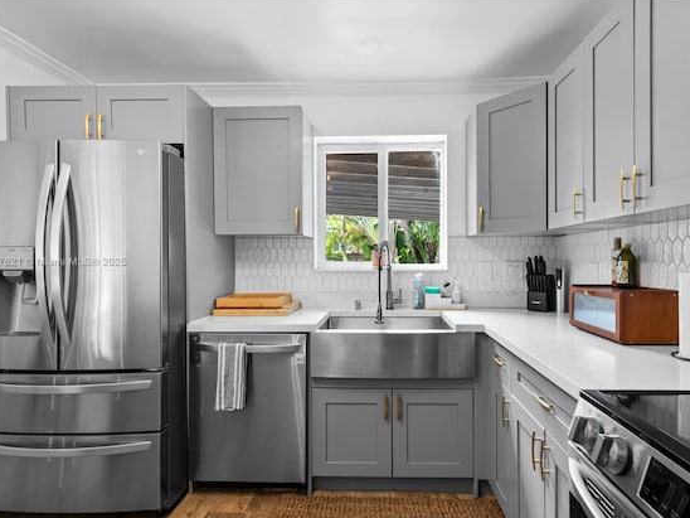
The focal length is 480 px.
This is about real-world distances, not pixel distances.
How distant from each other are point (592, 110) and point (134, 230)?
2122 millimetres

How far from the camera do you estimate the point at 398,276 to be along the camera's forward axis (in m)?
3.40

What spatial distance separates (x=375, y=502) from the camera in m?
2.50

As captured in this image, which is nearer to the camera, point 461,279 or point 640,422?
point 640,422

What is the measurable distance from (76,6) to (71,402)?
192 cm

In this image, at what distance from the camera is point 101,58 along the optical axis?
120 inches

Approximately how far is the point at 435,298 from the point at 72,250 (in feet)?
6.88

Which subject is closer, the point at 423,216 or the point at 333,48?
the point at 333,48

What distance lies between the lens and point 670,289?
1.95 metres

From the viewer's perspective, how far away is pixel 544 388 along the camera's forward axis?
1.56m

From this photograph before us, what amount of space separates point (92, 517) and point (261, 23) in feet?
8.59

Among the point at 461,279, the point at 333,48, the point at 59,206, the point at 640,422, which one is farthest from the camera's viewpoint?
the point at 461,279

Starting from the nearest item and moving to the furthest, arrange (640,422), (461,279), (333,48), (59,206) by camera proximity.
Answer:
(640,422) < (59,206) < (333,48) < (461,279)

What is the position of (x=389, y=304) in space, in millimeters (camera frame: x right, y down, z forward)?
(301, 303, 3206)

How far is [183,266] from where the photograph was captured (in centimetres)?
261

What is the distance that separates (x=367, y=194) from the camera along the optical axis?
354 cm

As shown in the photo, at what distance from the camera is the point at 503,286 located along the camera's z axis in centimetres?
330

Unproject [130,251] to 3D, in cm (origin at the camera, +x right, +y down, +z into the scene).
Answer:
(-102, -4, 235)

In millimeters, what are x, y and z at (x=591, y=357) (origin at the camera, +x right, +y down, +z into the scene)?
(830, 331, 1584)

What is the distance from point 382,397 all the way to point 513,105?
1.77m

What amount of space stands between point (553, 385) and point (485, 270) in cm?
189

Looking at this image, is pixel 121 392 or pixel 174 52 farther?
pixel 174 52

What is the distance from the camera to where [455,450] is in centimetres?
251
